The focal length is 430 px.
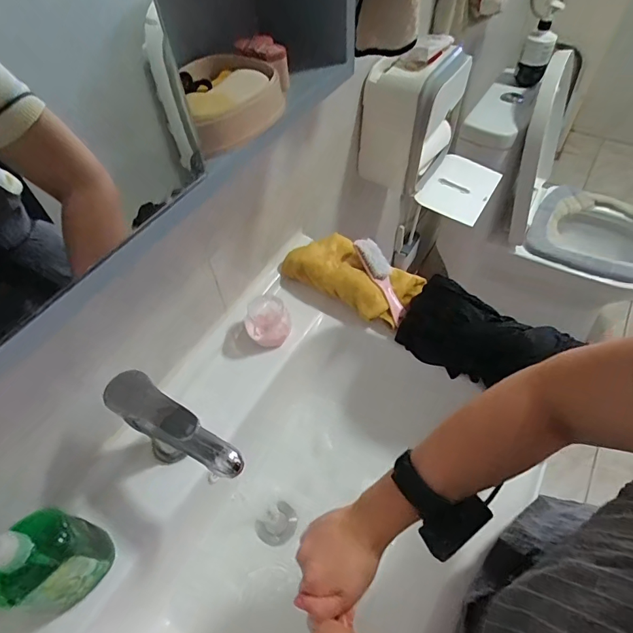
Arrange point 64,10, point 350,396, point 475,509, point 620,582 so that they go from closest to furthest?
point 620,582 → point 475,509 → point 350,396 → point 64,10

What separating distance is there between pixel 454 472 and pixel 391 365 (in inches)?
10.05

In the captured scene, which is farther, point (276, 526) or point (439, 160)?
point (439, 160)

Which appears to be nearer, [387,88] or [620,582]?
[620,582]

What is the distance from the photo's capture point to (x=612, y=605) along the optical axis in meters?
0.189

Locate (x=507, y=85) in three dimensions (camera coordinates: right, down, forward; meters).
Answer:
(0.504, -0.609, 1.124)

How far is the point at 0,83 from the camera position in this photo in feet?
1.595

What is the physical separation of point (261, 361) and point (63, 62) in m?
1.356

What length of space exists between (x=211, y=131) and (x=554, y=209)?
49.71 inches

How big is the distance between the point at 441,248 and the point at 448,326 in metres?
0.830

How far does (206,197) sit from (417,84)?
1.437ft

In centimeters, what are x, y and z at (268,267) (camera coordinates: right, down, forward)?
(-7.9, -8.1, 69.6)

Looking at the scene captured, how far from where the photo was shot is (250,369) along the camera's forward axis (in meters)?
0.647

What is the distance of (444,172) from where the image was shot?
872mm

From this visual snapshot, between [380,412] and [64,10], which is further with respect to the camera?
[64,10]

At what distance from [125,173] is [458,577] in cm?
175.3

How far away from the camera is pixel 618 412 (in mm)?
297

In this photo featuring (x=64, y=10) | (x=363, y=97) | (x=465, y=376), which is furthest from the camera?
(x=64, y=10)

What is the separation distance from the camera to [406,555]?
0.471 m

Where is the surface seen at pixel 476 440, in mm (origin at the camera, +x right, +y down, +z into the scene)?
(137, 106, 365)

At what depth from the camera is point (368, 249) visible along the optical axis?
0.666 meters

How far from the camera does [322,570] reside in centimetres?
39.1

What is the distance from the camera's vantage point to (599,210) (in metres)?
1.311
